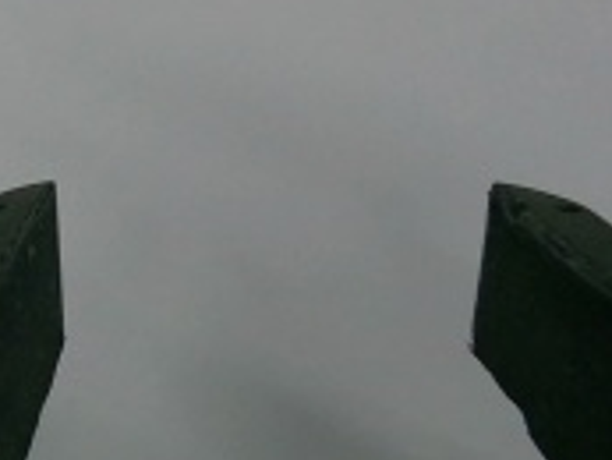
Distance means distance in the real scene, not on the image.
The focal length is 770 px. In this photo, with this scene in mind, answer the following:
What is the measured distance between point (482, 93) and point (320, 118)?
4.2 cm

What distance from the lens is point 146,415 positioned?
12.6cm

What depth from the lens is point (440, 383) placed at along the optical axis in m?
0.142

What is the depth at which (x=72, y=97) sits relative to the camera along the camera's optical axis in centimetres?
15.9

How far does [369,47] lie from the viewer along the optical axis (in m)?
0.187

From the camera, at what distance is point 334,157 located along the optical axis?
0.165 m

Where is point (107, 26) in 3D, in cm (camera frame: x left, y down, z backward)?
(4.6, -4.7, -17.2)

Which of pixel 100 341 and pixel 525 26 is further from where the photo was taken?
pixel 525 26

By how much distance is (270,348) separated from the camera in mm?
138

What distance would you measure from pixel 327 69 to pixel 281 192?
0.127ft

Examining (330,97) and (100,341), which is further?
(330,97)

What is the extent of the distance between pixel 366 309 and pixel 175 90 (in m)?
0.063

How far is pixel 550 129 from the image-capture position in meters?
0.184

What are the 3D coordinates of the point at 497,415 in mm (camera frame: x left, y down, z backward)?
(-32, 32, -141)

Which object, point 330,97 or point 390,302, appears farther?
point 330,97

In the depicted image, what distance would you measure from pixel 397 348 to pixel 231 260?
0.034 metres

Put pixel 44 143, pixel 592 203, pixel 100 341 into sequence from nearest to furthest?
pixel 100 341 < pixel 44 143 < pixel 592 203

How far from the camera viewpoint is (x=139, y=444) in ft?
0.404

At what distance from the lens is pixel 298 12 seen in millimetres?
189

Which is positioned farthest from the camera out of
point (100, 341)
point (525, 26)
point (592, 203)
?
point (525, 26)

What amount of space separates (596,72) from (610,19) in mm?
23

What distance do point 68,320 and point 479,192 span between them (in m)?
0.089

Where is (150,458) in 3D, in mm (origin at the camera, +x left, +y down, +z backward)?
(25, 36, -122)
